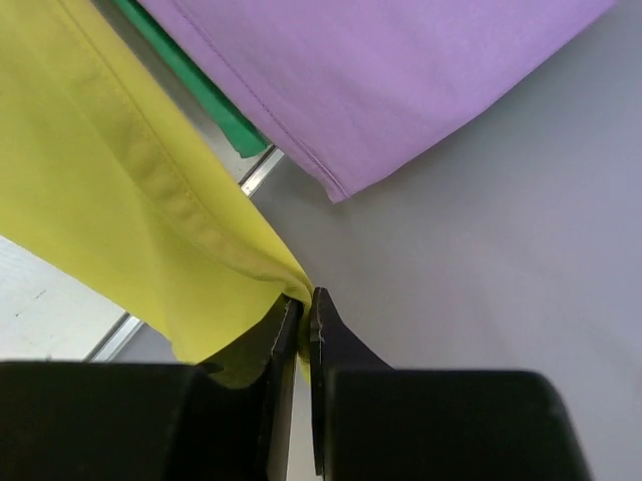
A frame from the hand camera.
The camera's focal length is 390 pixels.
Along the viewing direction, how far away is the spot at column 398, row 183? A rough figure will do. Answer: 9 inches.
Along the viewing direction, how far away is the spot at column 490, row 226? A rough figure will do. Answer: 8 inches.
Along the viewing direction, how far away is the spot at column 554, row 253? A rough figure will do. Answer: 7 inches.
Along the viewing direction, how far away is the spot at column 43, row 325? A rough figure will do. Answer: 10 inches.
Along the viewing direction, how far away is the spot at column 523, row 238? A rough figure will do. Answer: 7 inches.
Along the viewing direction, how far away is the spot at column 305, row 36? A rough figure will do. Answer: 6 inches.
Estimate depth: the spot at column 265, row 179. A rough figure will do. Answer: 12 inches.
